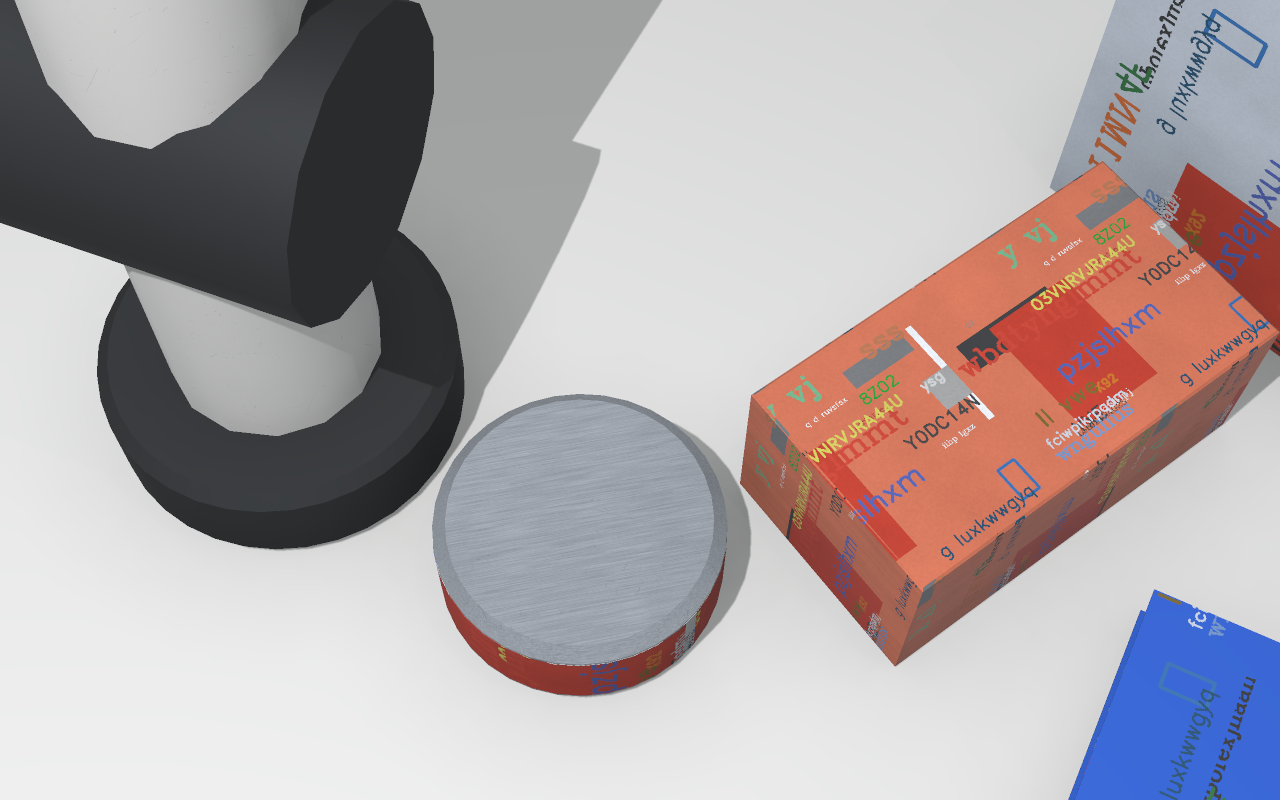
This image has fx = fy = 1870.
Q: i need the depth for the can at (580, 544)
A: Approximately 53.2 cm.
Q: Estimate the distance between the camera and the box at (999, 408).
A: Roughly 52.5 cm.
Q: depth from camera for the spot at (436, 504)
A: The camera is 54.1 cm from the spot at (436, 504).
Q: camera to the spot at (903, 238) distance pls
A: 62.2 cm, roughly.
